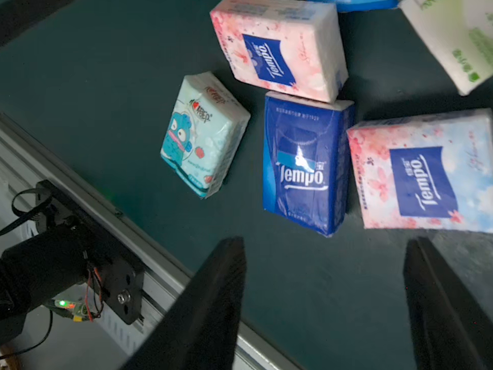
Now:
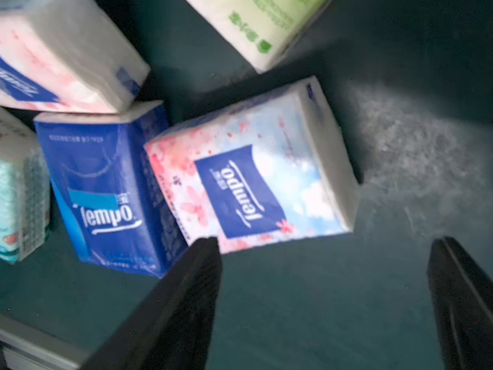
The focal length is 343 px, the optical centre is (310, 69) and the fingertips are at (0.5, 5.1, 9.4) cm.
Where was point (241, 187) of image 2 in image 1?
[425, 177]
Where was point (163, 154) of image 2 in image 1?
[363, 140]
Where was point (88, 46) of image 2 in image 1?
[330, 52]
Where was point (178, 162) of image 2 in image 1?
[375, 148]
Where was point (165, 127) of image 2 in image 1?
[356, 122]
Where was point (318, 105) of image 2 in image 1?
[492, 130]
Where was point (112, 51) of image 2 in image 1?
[337, 58]
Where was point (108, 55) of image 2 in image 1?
[335, 61]
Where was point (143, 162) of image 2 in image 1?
[340, 142]
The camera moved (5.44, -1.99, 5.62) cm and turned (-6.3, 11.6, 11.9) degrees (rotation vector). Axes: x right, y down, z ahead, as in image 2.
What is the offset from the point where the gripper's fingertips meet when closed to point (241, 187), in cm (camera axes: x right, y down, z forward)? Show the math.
Same point in image 1: (425, 177)
Lens distortion: small
Corrected for the turn = (425, 177) rotated by (6.3, -11.6, -11.9) degrees = (365, 116)
Parallax in x = 365 - 241 = 124 px
Pixels from centre = 365 - 310 = 55 px
Depth = (focal length * move right - pixels from centre * move ahead) / parallax = (343 * 5.44 - 55 * 5.62) / 124 = (1865.92 - 309.1) / 124 = 1556.82 / 124 = 12.6 cm
Right of the camera ~ -2.5 cm
Down from the camera ~ 4.1 cm
From the fingertips = (right, down, depth) - fingertips = (-2.5, 4.1, 12.6) - (0.5, 5.1, 9.4) = (-3.0, -1.0, 3.2) cm
Would the fingertips close on that exact spot? no
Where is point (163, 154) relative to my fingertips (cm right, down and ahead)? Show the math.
Same point in image 1: (363, 140)
Lens distortion: small
Corrected for the turn = (363, 140) rotated by (6.3, -11.6, -11.9) degrees = (303, 96)
Parallax in x = 303 - 163 = 140 px
Pixels from centre = 303 - 310 = -7 px
Depth = (focal length * move right - pixels from centre * move ahead) / parallax = (343 * 5.44 - (-7) * 5.62) / 140 = (1865.92 - (-39.34)) / 140 = 1905.26 / 140 = 13.6 cm
Right of the camera ~ -5.8 cm
Down from the camera ~ 3.2 cm
From the fingertips = (right, down, depth) - fingertips = (-5.8, 3.2, 13.6) - (0.5, 5.1, 9.4) = (-6.3, -1.9, 4.2) cm
Would the fingertips close on that exact spot? no
